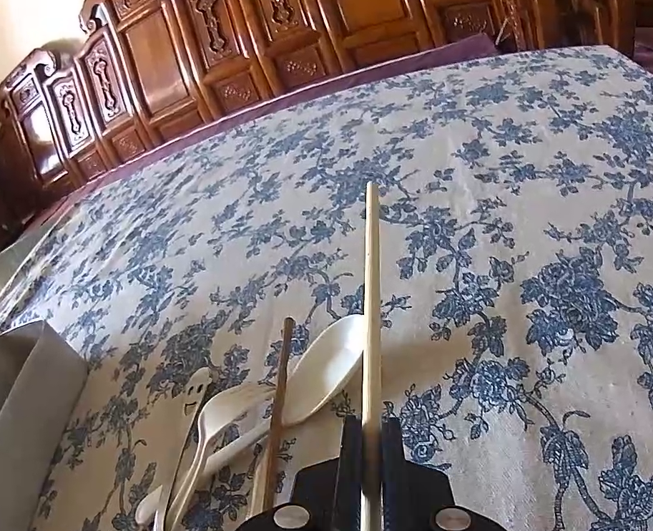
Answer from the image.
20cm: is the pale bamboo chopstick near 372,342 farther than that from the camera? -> No
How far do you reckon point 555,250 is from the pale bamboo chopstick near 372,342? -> Roughly 14.2cm
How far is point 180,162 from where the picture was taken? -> Roughly 64.3cm
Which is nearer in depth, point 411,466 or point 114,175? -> Point 411,466
